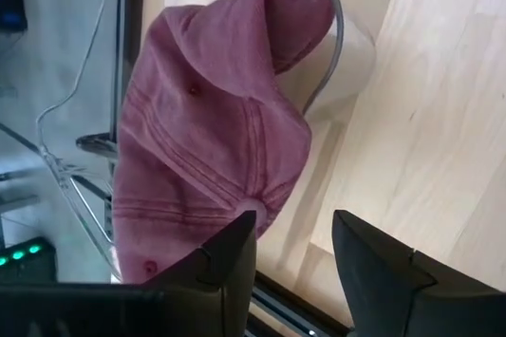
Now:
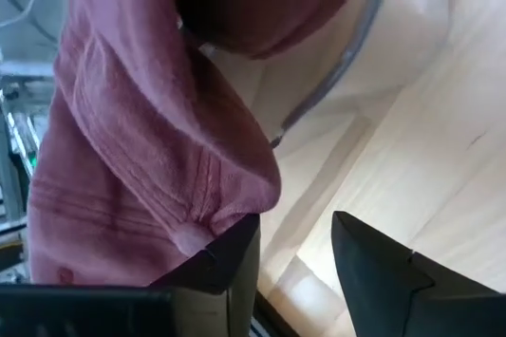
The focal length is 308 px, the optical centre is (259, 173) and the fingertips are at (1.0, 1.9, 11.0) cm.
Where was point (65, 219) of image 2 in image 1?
[148, 221]
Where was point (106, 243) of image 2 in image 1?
[181, 235]
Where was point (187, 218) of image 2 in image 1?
[244, 196]
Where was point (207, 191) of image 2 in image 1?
[257, 173]
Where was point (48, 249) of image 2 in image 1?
[137, 246]
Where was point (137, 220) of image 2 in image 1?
[200, 216]
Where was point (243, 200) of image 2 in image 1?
[284, 173]
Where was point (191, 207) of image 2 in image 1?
[246, 188]
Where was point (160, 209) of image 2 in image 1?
[224, 193]
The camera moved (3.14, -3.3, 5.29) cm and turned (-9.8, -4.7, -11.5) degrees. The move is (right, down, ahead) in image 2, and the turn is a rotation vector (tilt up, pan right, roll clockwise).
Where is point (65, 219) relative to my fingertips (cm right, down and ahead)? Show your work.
Same point in image 1: (148, 221)
Lens distortion: small
Without the rotation = (148, 221) rotated by (9.8, 4.7, 11.5) degrees = (174, 148)
Shift in x = 174 - 65 = 109 px
Pixels from centre = 174 - 259 = -85 px
Depth = (focal length * move right - pixels from centre * move ahead) / shift = (308 * 3.14 - (-85) * 5.29) / 109 = (967.12 - (-449.65)) / 109 = 1416.77 / 109 = 13.0 cm
Right of the camera = (x - centre x) * depth / focal length = (65 - 259) * 13.0 / 308 = -8.2 cm
Down from the camera = (y - centre y) * depth / focal length = (219 - 173) * 13.0 / 308 = 1.9 cm
From the fingertips = (right, down, depth) - fingertips = (-8.2, 1.9, 13.0) - (1.0, 1.9, 11.0) = (-9.2, 0.0, 2.0) cm
Would the fingertips close on that exact spot? no
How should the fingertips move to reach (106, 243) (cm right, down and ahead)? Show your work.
Same point in image 1: (181, 235)
Lens distortion: small
Without the rotation = (181, 235) rotated by (9.8, 4.7, 11.5) degrees = (203, 168)
Shift in x = 203 - 106 = 97 px
Pixels from centre = 203 - 259 = -56 px
Depth = (focal length * move right - pixels from centre * move ahead) / shift = (308 * 3.14 - (-56) * 5.29) / 97 = (967.12 - (-296.24)) / 97 = 1263.36 / 97 = 13.0 cm
Right of the camera = (x - centre x) * depth / focal length = (106 - 259) * 13.0 / 308 = -6.5 cm
Down from the camera = (y - centre y) * depth / focal length = (243 - 173) * 13.0 / 308 = 3.0 cm
From the fingertips = (right, down, depth) - fingertips = (-6.5, 3.0, 13.0) - (1.0, 1.9, 11.0) = (-7.5, 1.1, 2.0) cm
Would the fingertips close on that exact spot? no
